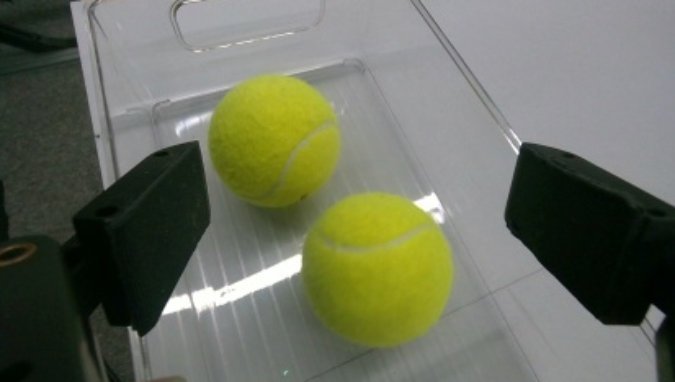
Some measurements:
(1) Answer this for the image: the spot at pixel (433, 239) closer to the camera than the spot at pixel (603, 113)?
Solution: Yes.
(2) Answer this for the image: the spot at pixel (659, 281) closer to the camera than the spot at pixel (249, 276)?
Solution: Yes.
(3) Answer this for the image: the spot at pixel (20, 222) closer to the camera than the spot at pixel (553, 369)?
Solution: No.
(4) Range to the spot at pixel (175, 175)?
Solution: 8.0cm.
